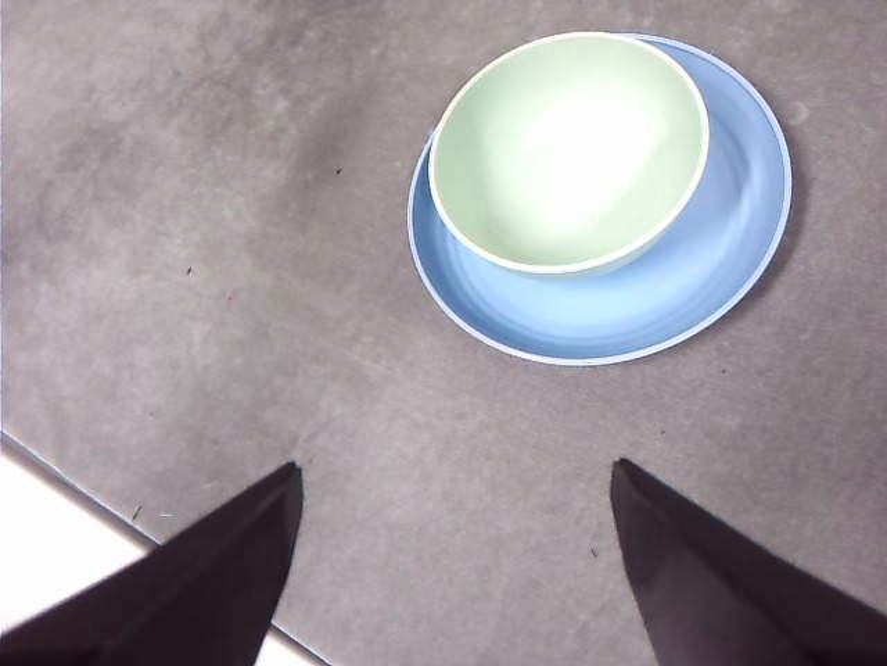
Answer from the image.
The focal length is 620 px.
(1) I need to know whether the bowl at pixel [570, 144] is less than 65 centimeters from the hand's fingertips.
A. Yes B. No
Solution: A.
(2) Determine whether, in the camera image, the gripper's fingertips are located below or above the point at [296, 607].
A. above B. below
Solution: A.
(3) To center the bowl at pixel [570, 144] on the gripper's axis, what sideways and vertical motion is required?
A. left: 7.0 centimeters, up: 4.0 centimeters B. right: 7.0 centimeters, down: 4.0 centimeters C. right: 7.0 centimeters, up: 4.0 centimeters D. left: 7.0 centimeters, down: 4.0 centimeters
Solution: C.
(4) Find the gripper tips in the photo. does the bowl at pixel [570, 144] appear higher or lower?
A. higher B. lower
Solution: A.
